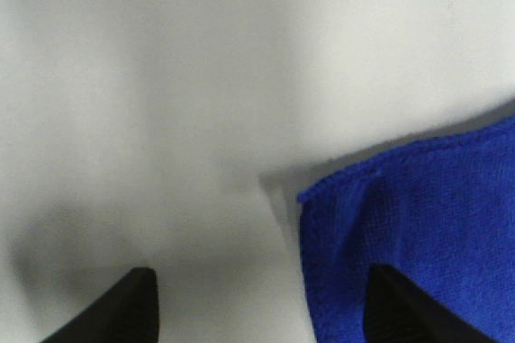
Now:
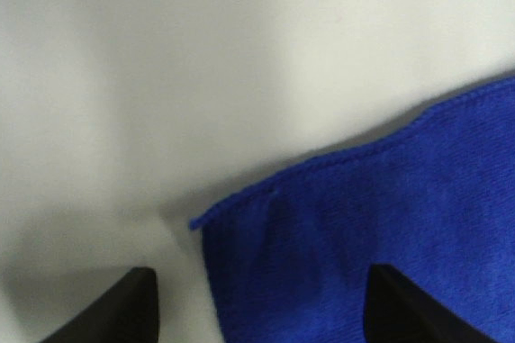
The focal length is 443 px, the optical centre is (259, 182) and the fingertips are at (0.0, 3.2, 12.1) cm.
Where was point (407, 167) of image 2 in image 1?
[505, 159]
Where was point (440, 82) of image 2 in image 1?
out of view
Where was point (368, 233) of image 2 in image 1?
[458, 222]
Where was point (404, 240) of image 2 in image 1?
[492, 232]
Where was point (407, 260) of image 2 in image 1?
[492, 252]
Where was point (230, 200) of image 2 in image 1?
[335, 176]
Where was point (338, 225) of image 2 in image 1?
[431, 211]
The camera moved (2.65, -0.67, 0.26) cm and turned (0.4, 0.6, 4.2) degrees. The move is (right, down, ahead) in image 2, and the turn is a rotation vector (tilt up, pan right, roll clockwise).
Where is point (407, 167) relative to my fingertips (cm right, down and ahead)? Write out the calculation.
Same point in image 1: (505, 159)
Lens distortion: small
Without the rotation = (505, 159) rotated by (-0.4, -0.6, -4.2) degrees = (497, 145)
Disparity in x = 497 − 407 = 90 px
Pixels from centre = 497 − 259 = 238 px
Depth = (focal length × move right − pixels from centre × move ahead) ÷ disparity = (443 × 2.65 − 238 × 0.26) ÷ 90 = (1173.95 − 61.88) ÷ 90 = 1112.07 ÷ 90 = 12.4 cm
Right of the camera = (x − centre x) × depth ÷ focal length = (407 − 259) × 12.4 ÷ 443 = 4.1 cm
Down from the camera = (y − centre y) × depth ÷ focal length = (167 − 182) × 12.4 ÷ 443 = -0.4 cm
Offset = (right, down, depth) − fingertips = (4.1, -0.4, 12.4) − (0.0, 3.2, 12.1) = (4.1, -3.6, 0.3) cm
Between the fingers? no
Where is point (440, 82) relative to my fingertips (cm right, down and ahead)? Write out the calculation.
Same point in image 1: out of view, so can't triangulate
Depth by eye ≈ 12.9 cm
Right of the camera = (x − centre x) × depth ÷ focal length = (440 − 259) × 12.9 ÷ 443 = 5.3 cm
Down from the camera = (y − centre y) × depth ÷ focal length = (82 − 182) × 12.9 ÷ 443 = -2.9 cm
Offset = (right, down, depth) − fingertips = (5.3, -2.9, 12.9) − (0.0, 3.2, 12.1) = (5.3, -6.1, 0.8) cm
Between the fingers? no
